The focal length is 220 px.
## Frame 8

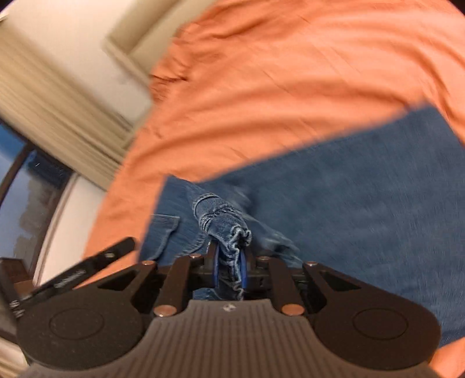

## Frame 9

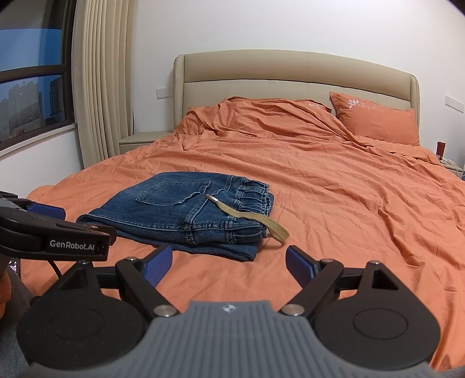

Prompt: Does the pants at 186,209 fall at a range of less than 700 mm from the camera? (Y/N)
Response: Y

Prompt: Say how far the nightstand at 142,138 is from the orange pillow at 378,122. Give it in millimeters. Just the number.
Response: 1684

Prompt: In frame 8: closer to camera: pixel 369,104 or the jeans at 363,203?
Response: jeans at 363,203

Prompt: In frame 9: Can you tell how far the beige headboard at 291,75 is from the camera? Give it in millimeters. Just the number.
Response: 1312

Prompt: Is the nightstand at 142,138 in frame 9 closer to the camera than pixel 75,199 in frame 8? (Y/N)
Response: N

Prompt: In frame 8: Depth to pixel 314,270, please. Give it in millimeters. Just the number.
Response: 83

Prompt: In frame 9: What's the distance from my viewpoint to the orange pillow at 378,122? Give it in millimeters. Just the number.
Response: 1070

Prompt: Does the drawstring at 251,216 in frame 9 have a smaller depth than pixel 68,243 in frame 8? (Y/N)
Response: Y

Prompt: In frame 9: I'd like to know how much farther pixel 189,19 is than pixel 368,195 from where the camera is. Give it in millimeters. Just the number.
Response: 842

